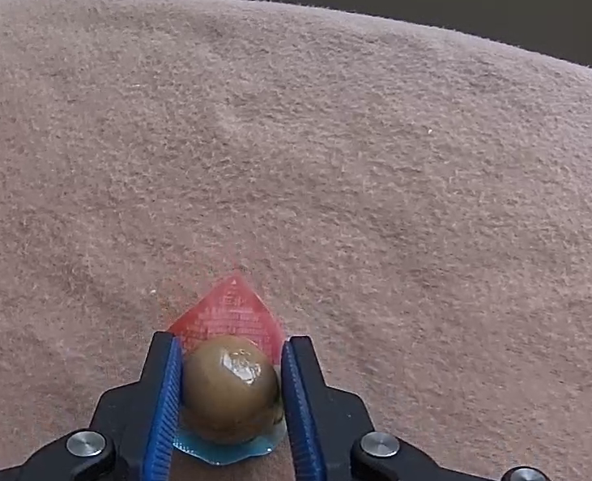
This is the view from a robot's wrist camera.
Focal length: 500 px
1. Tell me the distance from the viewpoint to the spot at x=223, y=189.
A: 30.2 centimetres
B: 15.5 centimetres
B
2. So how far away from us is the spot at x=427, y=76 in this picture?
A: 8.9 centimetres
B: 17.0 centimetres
B
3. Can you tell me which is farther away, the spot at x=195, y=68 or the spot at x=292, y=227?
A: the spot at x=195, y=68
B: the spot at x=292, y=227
A
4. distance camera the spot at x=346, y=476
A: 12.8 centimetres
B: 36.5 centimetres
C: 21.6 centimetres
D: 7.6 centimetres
D
